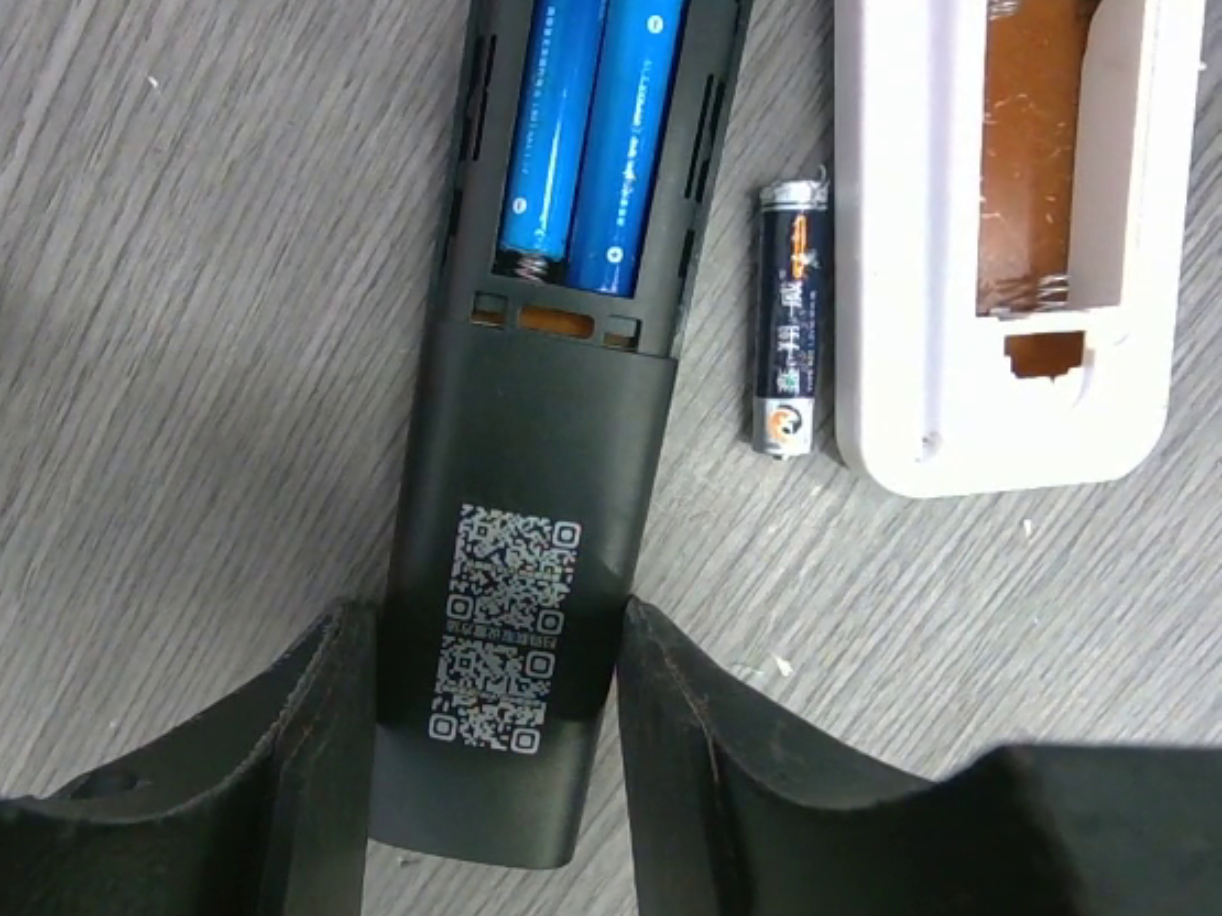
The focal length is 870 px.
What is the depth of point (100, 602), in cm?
15.0
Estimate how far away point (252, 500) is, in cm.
14.6
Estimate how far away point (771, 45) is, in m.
0.131
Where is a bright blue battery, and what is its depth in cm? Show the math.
Location: (641, 18)
Edge pixels: (590, 128), (660, 140)
Span in the image = sqrt((660 - 590)**2 + (140 - 128)**2) = 71 px
Real span ~ 1.0 cm
Depth = focal length * real span / span in the image = 870 * 1.0 / 71 = 12.3 cm
